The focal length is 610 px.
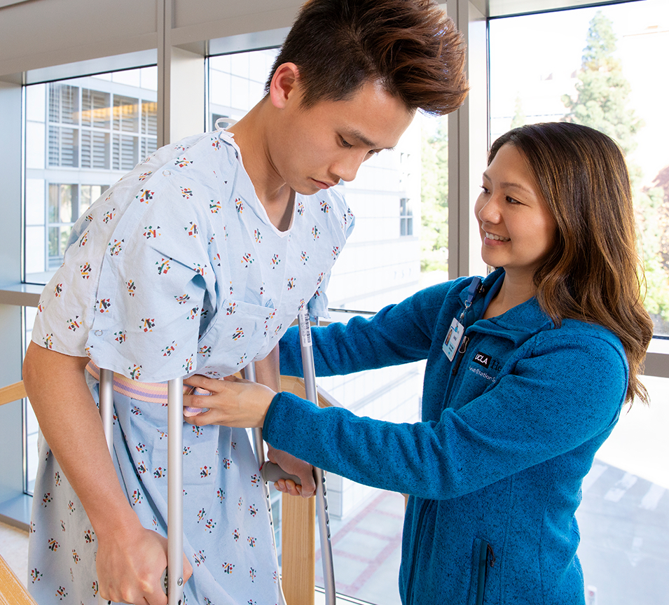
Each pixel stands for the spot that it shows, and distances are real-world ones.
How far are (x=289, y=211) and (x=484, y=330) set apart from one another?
0.46 metres

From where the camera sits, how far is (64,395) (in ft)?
3.05

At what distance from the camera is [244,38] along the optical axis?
229 centimetres

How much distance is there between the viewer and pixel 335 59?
3.10 ft

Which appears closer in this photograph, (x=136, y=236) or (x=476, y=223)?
(x=136, y=236)

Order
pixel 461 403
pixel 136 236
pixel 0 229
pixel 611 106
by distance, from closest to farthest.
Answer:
pixel 136 236
pixel 461 403
pixel 611 106
pixel 0 229

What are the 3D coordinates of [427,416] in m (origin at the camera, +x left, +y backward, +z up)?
(-0.21, -1.41, -0.26)

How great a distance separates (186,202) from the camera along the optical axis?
0.92 m

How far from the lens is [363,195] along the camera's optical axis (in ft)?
8.06

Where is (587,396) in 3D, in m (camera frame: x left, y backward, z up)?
(-0.45, -1.08, -0.17)

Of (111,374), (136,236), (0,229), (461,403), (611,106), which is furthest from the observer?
(0,229)

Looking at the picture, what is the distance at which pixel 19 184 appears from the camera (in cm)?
341

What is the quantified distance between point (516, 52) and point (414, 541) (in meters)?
1.57

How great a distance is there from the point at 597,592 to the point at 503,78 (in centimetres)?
178

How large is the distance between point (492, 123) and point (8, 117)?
262 cm

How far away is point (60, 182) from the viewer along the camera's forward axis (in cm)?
337

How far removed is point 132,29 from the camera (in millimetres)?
2551

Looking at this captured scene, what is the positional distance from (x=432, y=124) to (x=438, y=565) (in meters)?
1.55

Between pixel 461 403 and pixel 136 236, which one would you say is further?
pixel 461 403

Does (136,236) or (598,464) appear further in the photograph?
(598,464)

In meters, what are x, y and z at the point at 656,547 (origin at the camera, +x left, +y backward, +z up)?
(-1.06, -2.02, -0.81)

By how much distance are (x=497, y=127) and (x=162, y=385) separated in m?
1.48

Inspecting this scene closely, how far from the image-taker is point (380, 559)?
256 cm
